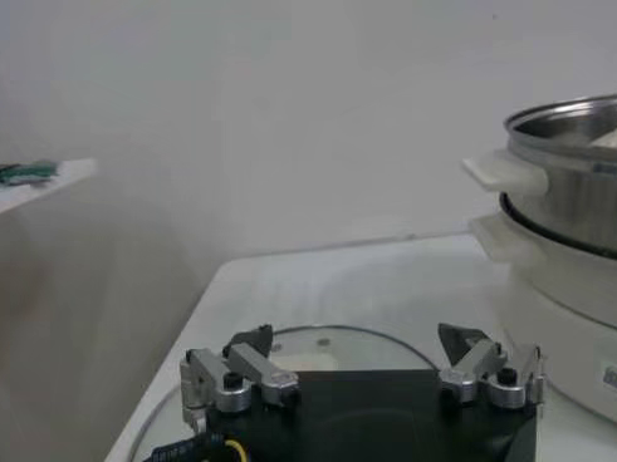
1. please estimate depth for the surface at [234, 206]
Close to 26.8 inches.
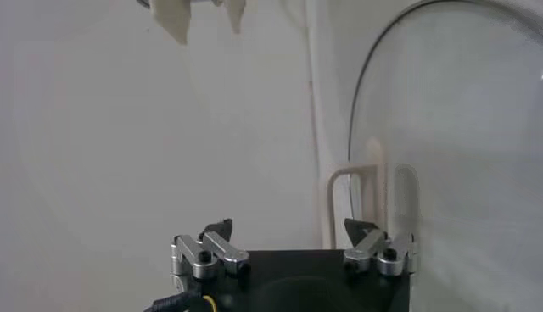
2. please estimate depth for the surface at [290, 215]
Close to 23.1 inches.
